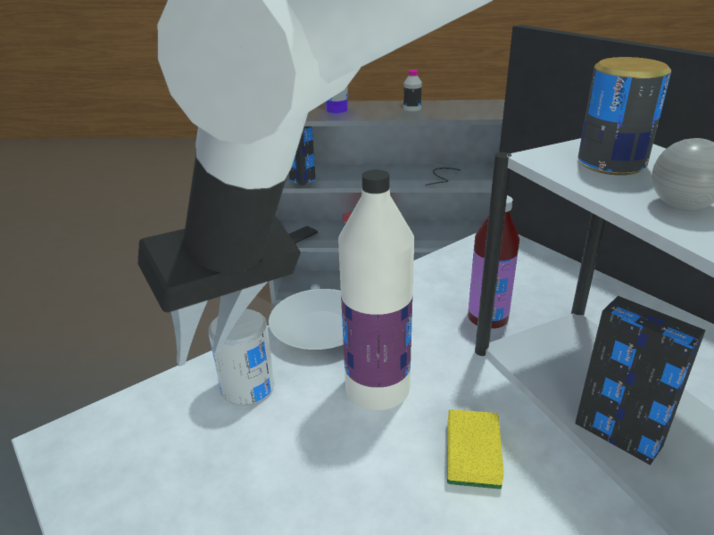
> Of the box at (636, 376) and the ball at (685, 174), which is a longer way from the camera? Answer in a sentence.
In this photo, of the box at (636, 376) and the ball at (685, 174), the more distant one is the box.
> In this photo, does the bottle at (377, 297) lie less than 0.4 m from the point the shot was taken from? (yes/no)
No.
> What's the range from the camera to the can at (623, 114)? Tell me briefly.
The depth at the can at (623, 114) is 0.600 m.
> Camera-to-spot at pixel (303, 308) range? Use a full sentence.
The distance from the camera to the spot at pixel (303, 308) comes out to 0.944 m.
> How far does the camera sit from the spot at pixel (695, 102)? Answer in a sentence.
The camera is separated from the spot at pixel (695, 102) by 0.809 m.
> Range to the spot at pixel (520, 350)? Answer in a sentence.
In this image, the depth of the spot at pixel (520, 350) is roughly 0.836 m.
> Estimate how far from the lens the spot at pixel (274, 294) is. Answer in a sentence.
From the lens, the spot at pixel (274, 294) is about 2.270 m away.
